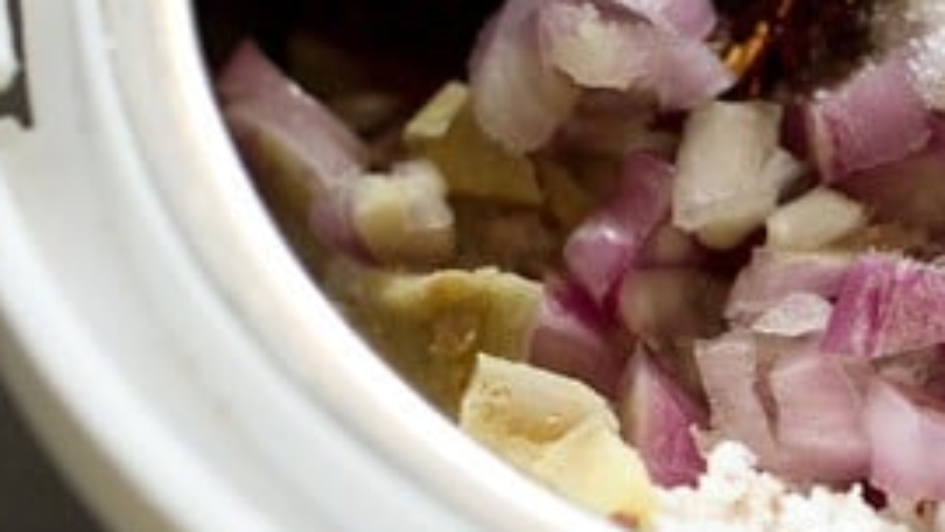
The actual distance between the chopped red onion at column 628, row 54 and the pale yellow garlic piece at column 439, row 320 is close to 0.020 meters.
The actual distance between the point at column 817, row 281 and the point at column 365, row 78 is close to 0.035 meters.
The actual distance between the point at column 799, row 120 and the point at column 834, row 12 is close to 0.007 meters.
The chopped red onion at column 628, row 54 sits 0.238 meters from the camera.
